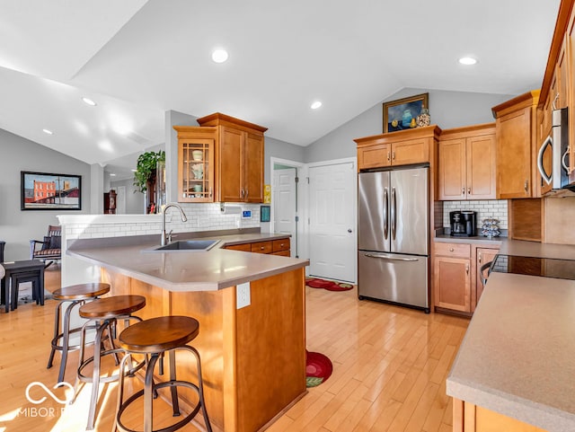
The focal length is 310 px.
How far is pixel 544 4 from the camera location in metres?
1.98

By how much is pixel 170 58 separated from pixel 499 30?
276 centimetres

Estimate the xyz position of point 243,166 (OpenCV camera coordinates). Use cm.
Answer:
(-55, -63, 390)

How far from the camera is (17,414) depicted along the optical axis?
184cm

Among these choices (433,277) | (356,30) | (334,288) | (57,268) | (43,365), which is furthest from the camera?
(57,268)

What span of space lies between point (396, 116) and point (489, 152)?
1.38 m

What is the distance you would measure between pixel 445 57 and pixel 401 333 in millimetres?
2784

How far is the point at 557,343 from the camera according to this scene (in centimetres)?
72

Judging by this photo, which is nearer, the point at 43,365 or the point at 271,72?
the point at 43,365

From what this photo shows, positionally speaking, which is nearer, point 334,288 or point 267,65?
point 267,65

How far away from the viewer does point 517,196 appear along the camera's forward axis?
120 inches

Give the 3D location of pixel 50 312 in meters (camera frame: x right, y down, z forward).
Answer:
(-2.83, 1.15, 3.66)

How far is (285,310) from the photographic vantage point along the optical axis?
1855 mm

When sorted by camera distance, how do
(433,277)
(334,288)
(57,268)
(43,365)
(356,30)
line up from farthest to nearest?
1. (57,268)
2. (334,288)
3. (433,277)
4. (356,30)
5. (43,365)

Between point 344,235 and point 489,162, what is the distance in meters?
2.24

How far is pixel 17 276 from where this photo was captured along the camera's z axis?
3709 millimetres

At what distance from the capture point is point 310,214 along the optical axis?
17.7ft

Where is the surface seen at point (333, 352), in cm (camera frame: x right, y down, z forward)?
(40, 117, 262)

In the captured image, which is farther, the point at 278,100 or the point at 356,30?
the point at 278,100

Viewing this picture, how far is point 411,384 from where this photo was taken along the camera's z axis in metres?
2.14

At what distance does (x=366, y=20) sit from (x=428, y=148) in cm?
161

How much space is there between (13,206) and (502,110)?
8524mm

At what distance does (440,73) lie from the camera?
3475mm
